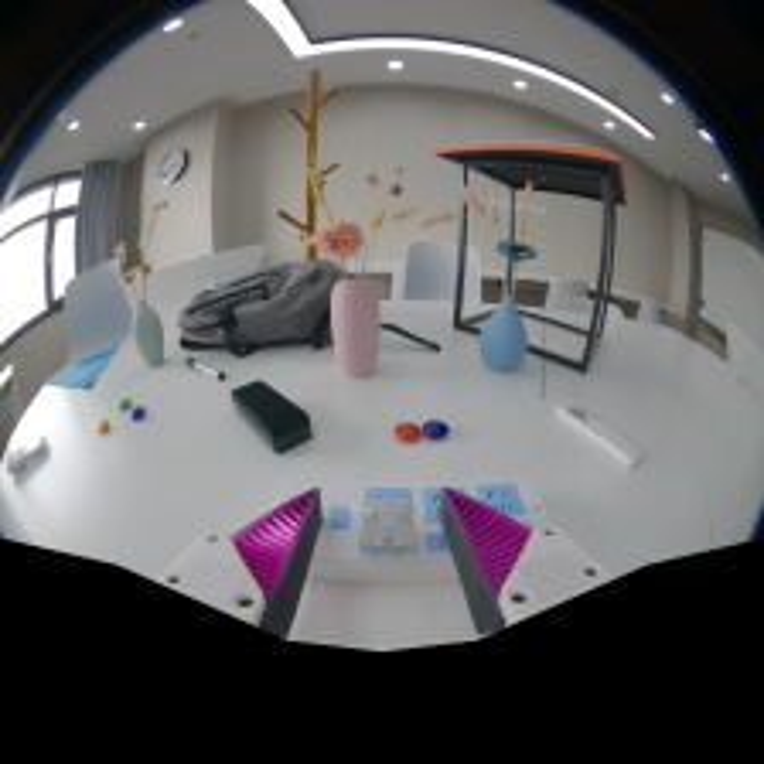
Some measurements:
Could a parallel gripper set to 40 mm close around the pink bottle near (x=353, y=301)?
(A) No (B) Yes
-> A
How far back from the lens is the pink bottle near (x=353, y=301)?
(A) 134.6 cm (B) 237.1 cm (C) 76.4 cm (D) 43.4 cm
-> D
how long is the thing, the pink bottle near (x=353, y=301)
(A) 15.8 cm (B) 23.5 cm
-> A
